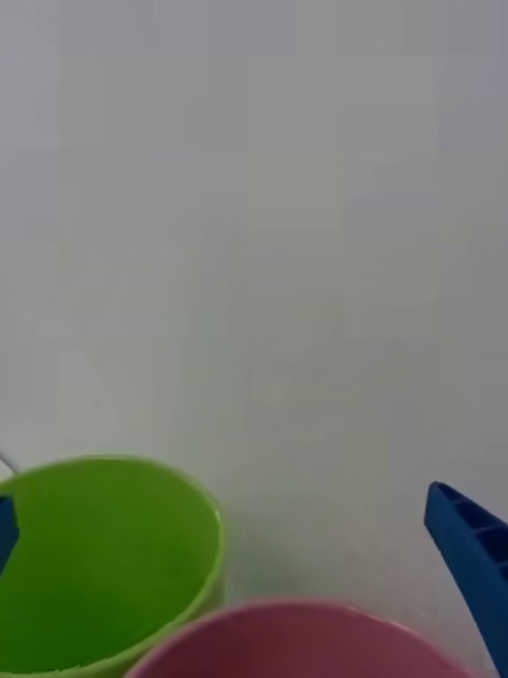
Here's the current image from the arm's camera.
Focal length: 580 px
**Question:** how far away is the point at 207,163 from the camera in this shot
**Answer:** It's 38.3 centimetres away.

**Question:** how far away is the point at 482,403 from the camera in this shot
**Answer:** It's 30.1 centimetres away.

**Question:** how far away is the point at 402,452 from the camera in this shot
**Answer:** It's 34.1 centimetres away.

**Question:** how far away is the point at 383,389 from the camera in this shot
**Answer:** It's 33.8 centimetres away.

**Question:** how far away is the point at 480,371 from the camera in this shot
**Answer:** It's 29.7 centimetres away.

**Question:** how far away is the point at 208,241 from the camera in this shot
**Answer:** It's 40.2 centimetres away.

